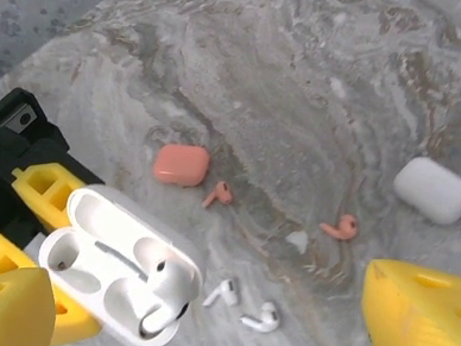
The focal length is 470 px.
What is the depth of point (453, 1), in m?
0.533
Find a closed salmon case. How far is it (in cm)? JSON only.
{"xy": [180, 164], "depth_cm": 48.7}
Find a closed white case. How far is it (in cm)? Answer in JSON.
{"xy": [435, 189], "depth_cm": 38.6}
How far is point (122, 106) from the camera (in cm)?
59.8
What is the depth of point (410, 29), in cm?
52.7
